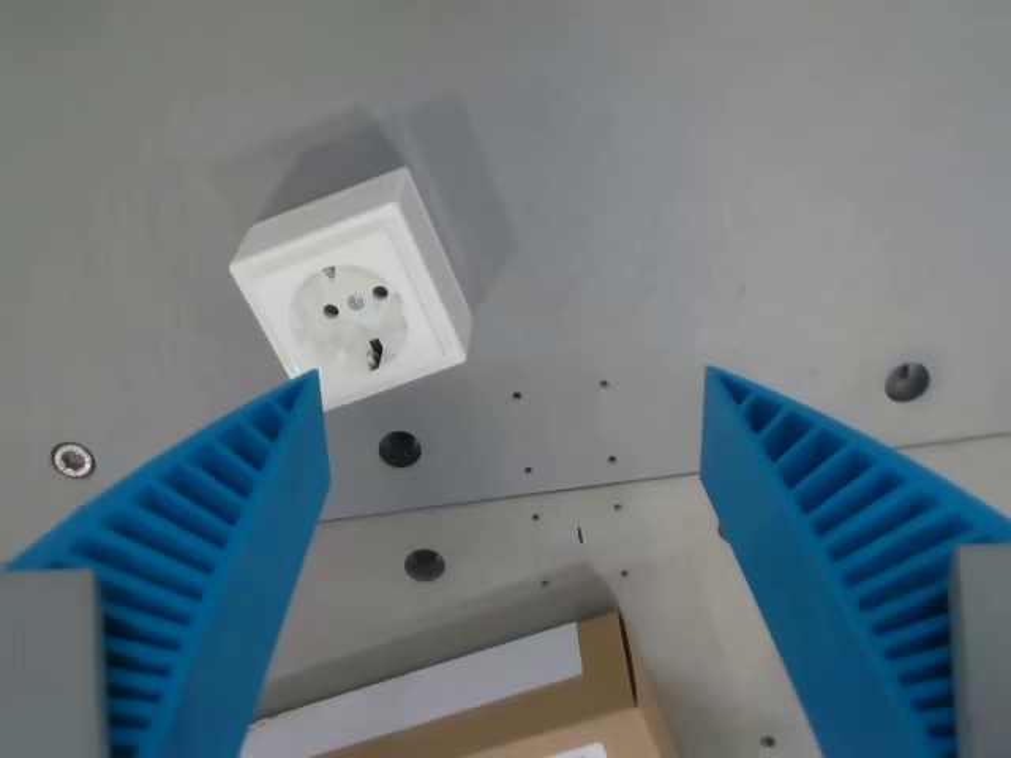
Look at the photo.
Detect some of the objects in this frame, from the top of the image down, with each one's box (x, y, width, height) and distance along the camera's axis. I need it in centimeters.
1. white power socket: [231, 169, 241, 240], 33.4 cm
2. brown cardboard box: [321, 614, 357, 144], 38.7 cm

